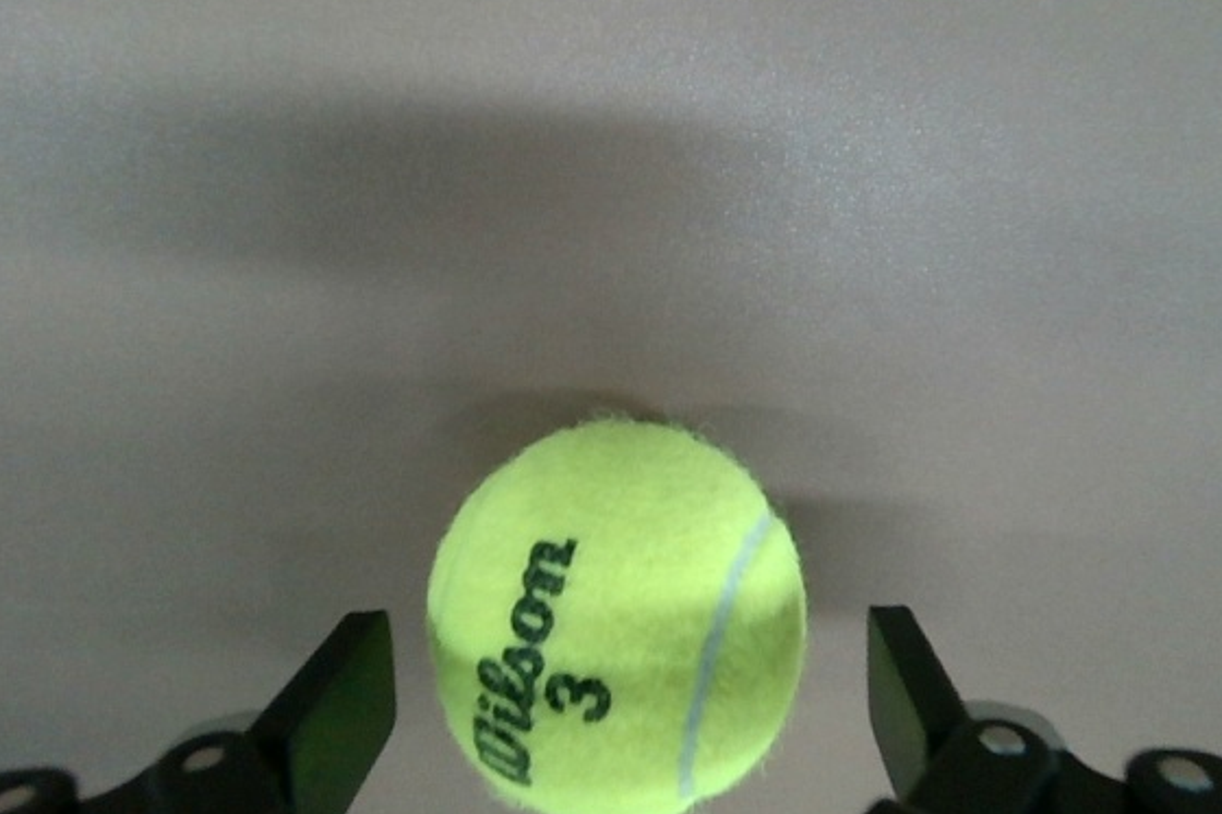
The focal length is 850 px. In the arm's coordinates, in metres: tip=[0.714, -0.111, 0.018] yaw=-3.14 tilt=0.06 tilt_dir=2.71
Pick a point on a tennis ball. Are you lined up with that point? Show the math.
Tennis ball: pixel (620, 601)
Where the gripper would land: (630, 627)
Error right in the picture ~ -0.001 m
Error up in the picture ~ 0.021 m
Picture right, in the arm's axes = (cos(yaw), sin(yaw)) = (cos(-3.14), sin(-3.14)) = (-1.000, -0.002)
Picture up, in the arm's axes = (-sin(yaw), cos(yaw)) = (0.002, -1.000)
Move = error right * picture right + error up * picture up = -0.001 * (-1.000, -0.002) + 0.021 * (0.002, -1.000) = (0.001, -0.021) m
Target = tip + move = (0.714, -0.111) + (0.001, -0.021) = (0.715, -0.132) m
Distance to move = sqrt(0.001**2 + (-0.021)**2) = 0.021 m
Lined up (within 0.02 m)? 0.021 >= 0.02, so no
